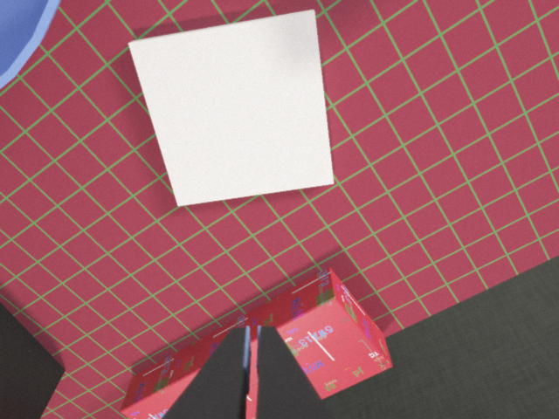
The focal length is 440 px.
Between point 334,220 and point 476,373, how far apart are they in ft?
1.553

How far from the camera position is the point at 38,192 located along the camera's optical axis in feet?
0.809

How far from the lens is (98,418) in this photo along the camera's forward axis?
340mm

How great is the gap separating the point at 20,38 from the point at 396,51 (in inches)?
6.44

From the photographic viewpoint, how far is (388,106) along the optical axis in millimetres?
224

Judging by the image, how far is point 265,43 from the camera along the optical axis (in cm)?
20.2

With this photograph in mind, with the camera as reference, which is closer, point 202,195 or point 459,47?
point 459,47

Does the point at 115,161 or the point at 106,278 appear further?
the point at 106,278

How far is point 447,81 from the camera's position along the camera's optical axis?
21.8 cm

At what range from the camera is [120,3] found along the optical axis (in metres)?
0.201

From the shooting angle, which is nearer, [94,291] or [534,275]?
[94,291]

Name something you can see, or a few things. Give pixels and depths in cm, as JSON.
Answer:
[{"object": "tile", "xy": [238, 107], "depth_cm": 21.7}, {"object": "box", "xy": [308, 330], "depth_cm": 25.8}]

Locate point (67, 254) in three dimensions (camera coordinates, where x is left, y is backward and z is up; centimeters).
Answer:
(12.7, -26.7, -2.7)

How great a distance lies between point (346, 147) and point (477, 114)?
6.8 cm

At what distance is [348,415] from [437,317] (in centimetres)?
20.8

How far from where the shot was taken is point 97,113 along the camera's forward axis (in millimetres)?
225

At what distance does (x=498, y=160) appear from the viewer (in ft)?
0.783

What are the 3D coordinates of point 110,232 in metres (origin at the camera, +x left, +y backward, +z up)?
(0.099, -0.259, -0.014)
